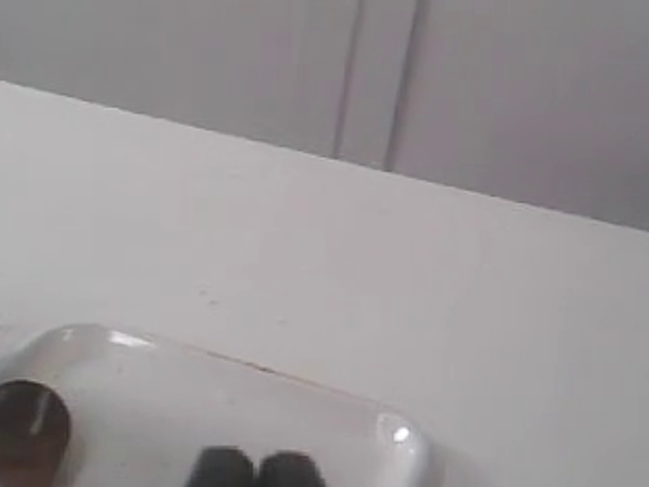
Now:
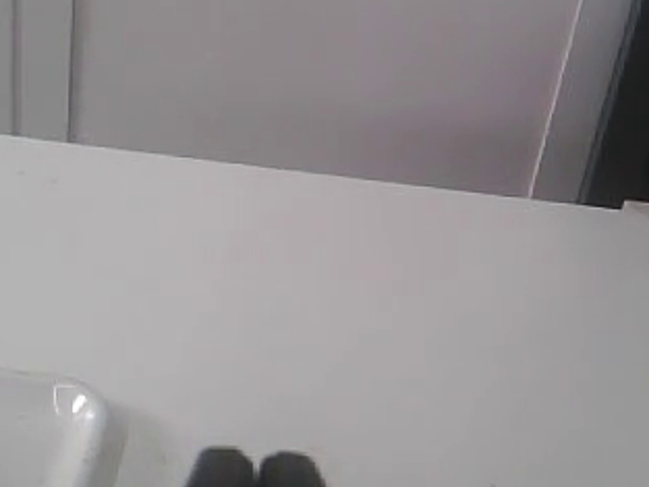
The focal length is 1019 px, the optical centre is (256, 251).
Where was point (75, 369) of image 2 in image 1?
[400, 402]
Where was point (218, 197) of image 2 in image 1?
[550, 246]
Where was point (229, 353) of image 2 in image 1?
[555, 409]
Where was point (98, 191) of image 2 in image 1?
[427, 225]
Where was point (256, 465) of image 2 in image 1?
on the gripper
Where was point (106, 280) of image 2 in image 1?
[432, 316]
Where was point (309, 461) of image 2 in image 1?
on the gripper
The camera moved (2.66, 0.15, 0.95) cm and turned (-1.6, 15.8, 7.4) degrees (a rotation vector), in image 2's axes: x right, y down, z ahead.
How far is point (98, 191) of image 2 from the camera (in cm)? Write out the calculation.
In image 1: (427, 225)
Lens distortion: small
Without the rotation = (427, 225) rotated by (1.6, -15.8, -7.4) degrees = (138, 193)
Parallax in x = 138 - 98 = 40 px
Pixels from centre = 138 - 256 = -118 px
Depth = (focal length * move right - pixels from centre * move ahead) / parallax = (1019 * 2.66 - (-118) * 0.95) / 40 = (2710.54 - (-112.1)) / 40 = 2822.64 / 40 = 70.6 cm
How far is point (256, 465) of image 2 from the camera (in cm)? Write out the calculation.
In image 1: it moves with the camera, so can't triangulate
Depth by eye ≈ 10.1 cm
